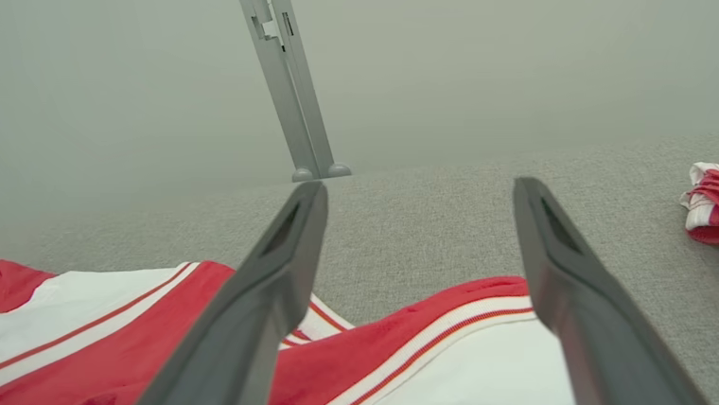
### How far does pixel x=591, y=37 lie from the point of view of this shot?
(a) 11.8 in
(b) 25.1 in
b

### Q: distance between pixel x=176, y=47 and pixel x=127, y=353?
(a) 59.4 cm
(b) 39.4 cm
a

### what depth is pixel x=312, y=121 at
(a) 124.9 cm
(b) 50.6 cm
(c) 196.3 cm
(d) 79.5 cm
d

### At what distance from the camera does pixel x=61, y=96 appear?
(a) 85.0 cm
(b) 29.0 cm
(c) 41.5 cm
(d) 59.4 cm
a

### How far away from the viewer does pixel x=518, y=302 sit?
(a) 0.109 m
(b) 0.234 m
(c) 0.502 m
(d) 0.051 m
b

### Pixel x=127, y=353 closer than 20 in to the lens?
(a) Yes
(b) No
a

